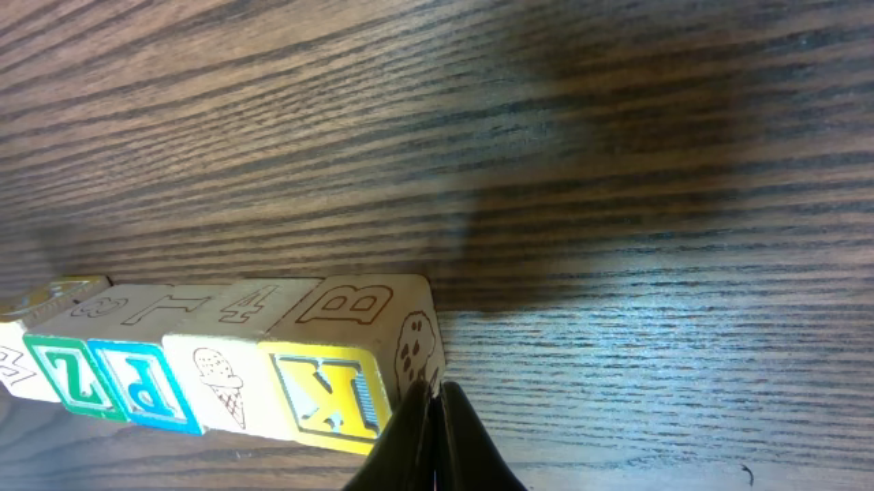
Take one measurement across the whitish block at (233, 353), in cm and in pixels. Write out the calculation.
Actual span: about 3.9 cm
Edges: (219, 428), (247, 280)
Apparent span = sqrt((247 - 219)^2 + (428 - 280)^2) = 151 px
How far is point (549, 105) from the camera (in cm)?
8.4
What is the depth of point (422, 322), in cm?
10.4
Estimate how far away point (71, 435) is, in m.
0.221
